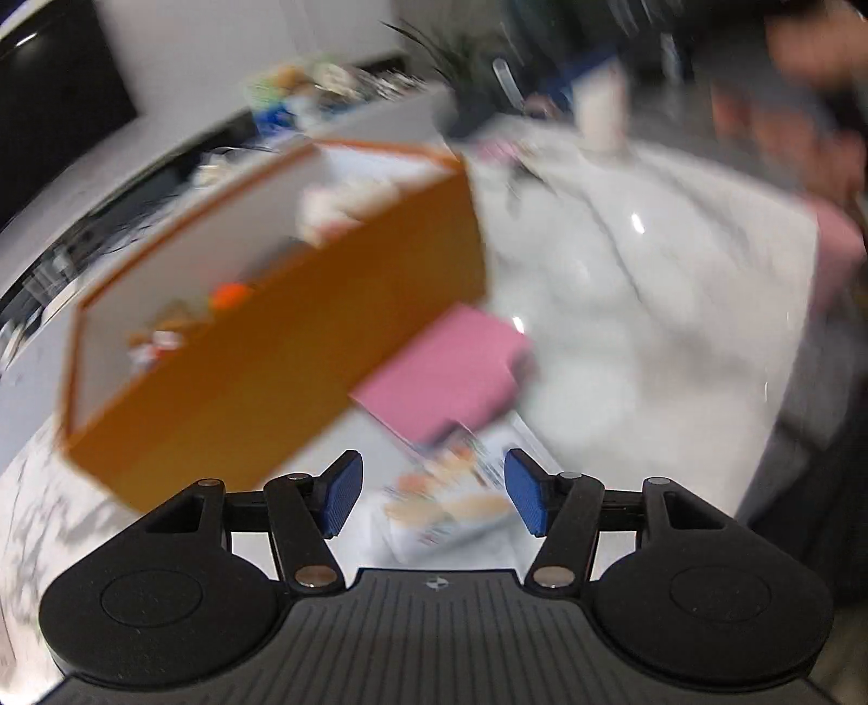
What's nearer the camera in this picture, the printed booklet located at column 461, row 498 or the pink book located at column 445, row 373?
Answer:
I'd say the printed booklet.
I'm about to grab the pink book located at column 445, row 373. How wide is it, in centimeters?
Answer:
About 9.6 cm, judging by the image.
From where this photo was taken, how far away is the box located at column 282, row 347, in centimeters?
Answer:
20.4 cm.
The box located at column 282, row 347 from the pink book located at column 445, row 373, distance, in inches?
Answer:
Somewhere around 3.7 in.
